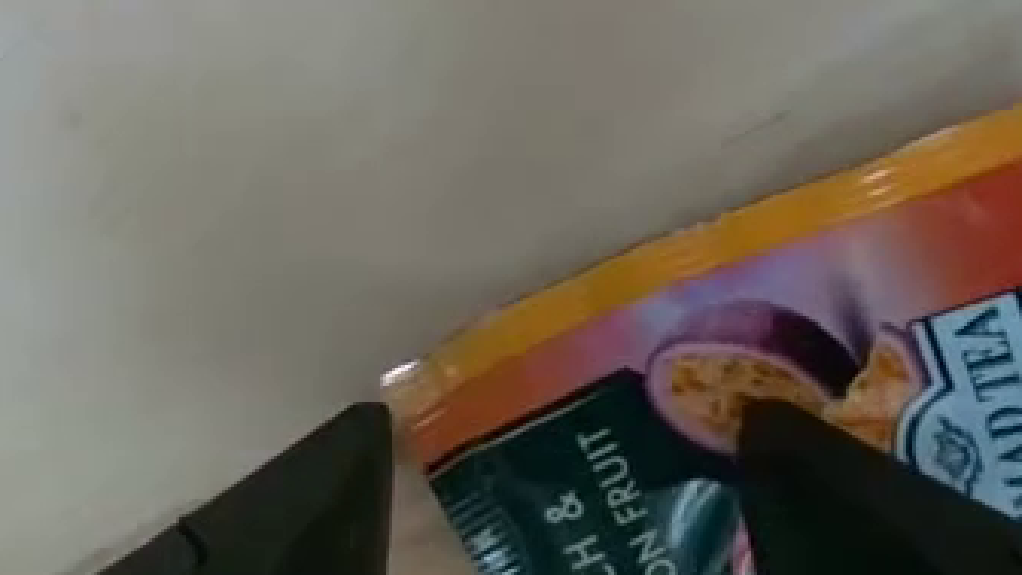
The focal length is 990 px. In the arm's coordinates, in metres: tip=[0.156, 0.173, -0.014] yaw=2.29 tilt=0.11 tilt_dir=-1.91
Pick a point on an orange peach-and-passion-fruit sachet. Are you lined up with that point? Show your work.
Orange peach-and-passion-fruit sachet: at (965, 284)
Spot straight below the gripper: (574, 449)
Offset right in the image ≈ 0.038 m
Offset up in the image ≈ 0.021 m
Image right, in the arm's axes = (cos(yaw), sin(yaw)) = (cos(2.29), sin(2.29)) = (-0.659, 0.752)
Image up, in the arm's axes = (-sin(yaw), cos(yaw)) = (-0.752, -0.659)
Move = offset right × image right + offset up × image up = 0.038 × (-0.659, 0.752) + 0.021 × (-0.752, -0.659) = (-0.041, 0.015) m
Goal = tip + move = (0.156, 0.173) + (-0.041, 0.015) = (0.115, 0.188) m
Length of the move = √((-0.041)² + 0.015²) = 0.044 m
Lined up (within 0.02 m)? 0.044 ≥ 0.02, so no
